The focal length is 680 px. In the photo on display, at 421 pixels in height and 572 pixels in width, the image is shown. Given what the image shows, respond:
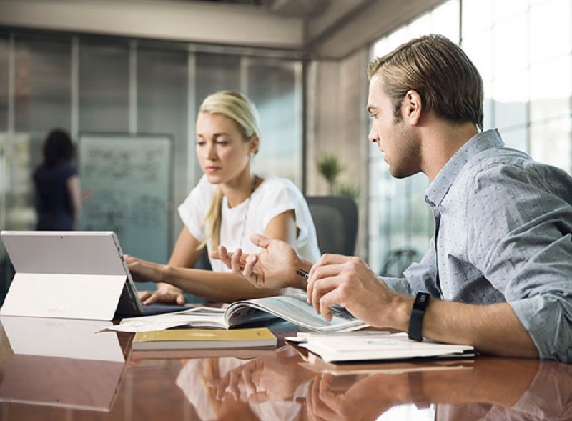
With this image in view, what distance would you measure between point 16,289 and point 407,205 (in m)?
5.67

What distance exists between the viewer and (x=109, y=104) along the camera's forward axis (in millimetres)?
7758

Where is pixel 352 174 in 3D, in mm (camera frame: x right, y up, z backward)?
(788, 421, -7992)

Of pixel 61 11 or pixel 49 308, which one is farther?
pixel 61 11

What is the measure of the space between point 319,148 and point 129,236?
252 centimetres

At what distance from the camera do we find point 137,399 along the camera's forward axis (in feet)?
2.38

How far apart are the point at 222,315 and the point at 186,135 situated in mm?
6712

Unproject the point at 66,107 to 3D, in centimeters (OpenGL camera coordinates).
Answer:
(-248, 116, -764)

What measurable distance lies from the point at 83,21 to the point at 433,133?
7064mm

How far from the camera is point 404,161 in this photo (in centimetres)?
145

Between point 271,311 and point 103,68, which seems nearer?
point 271,311

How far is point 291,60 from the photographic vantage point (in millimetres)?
8328

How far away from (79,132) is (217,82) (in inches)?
67.0

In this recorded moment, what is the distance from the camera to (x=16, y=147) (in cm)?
753

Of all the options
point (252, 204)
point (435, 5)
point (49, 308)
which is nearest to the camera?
point (49, 308)

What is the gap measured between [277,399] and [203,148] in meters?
1.75

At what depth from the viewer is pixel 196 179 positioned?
7969 millimetres

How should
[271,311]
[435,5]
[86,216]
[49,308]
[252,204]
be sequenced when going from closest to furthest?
[271,311]
[49,308]
[252,204]
[435,5]
[86,216]

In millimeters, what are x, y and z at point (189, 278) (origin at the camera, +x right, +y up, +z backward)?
(-254, -178, -1779)

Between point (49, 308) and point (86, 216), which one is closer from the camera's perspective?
point (49, 308)

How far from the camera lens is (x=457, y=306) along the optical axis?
101 centimetres

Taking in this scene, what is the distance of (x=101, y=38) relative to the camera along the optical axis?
7703mm

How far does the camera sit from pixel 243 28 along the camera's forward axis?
8.11m
